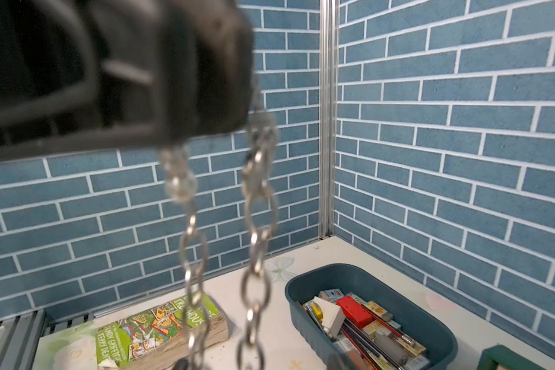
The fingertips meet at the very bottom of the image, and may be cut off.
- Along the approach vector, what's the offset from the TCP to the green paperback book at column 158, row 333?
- Approx. 27.4 cm.
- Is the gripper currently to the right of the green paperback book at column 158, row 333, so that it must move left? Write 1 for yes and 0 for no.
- 1
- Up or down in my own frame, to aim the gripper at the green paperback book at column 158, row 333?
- Down.
